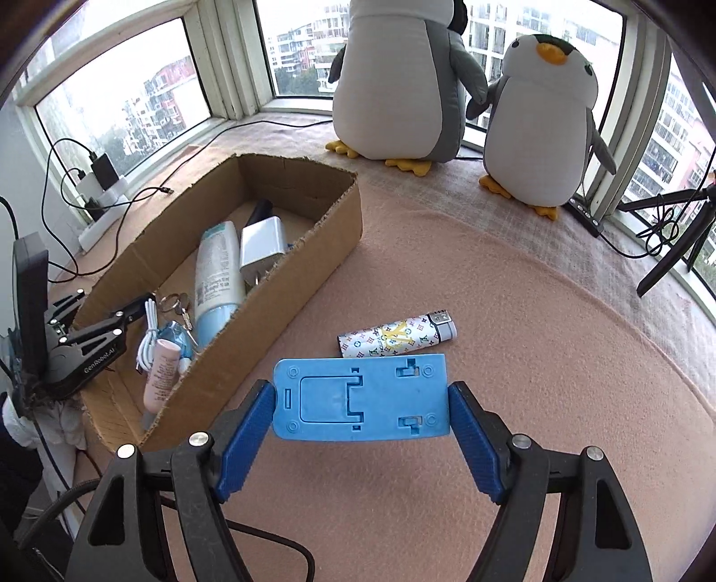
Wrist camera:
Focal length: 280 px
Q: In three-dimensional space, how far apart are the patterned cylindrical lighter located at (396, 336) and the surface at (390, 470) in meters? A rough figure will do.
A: 0.09 metres
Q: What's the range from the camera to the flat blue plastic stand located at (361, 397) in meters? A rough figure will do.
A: 0.11 metres
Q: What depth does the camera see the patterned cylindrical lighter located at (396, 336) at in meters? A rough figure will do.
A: 0.19 metres
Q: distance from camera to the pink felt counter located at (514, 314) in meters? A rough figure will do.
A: 0.20 metres
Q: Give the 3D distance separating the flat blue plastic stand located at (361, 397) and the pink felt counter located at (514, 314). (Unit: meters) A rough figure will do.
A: 0.16 metres
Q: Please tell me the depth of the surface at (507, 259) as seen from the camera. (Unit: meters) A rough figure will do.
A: 0.23 metres
